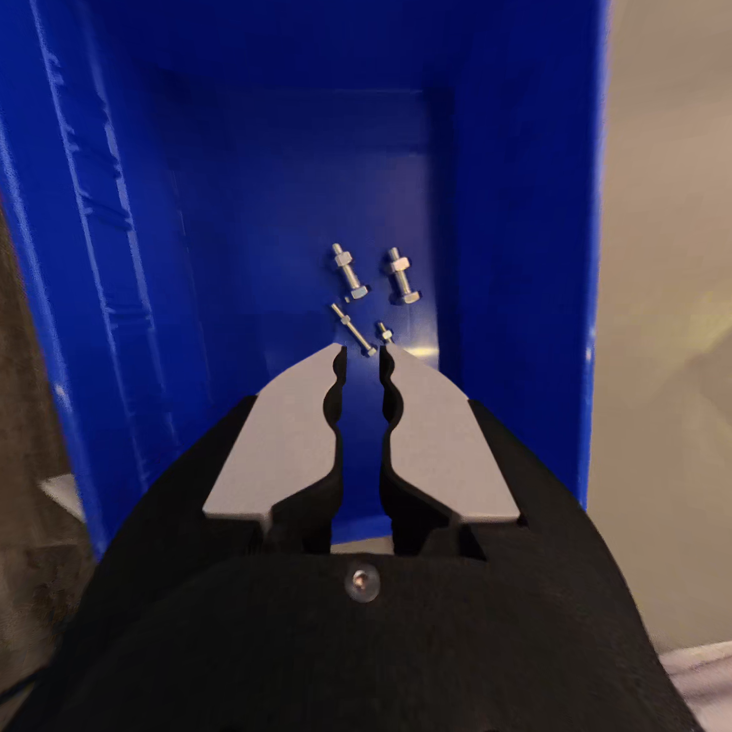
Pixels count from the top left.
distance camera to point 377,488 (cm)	23.4
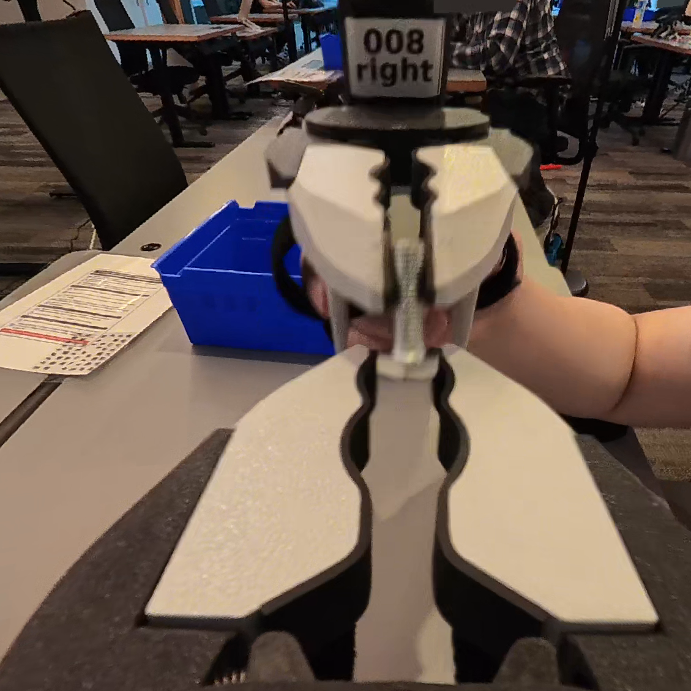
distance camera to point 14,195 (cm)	346.1
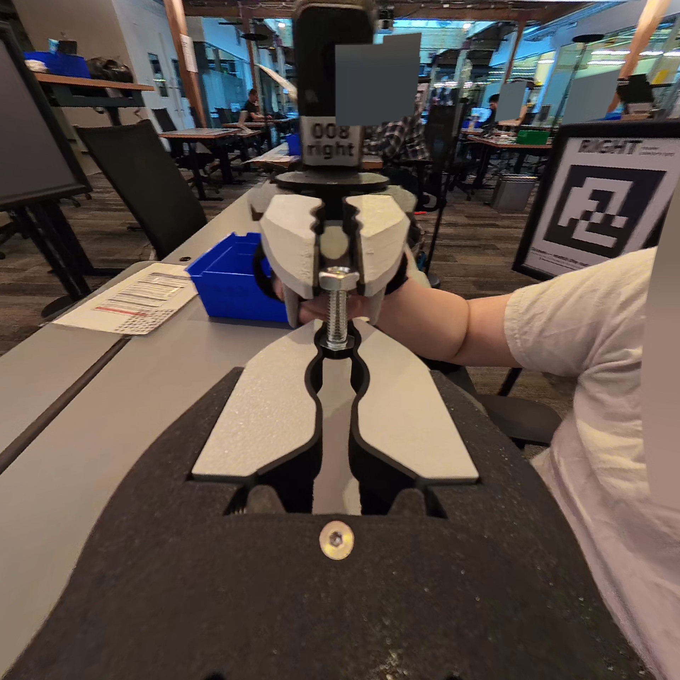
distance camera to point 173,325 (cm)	54.1
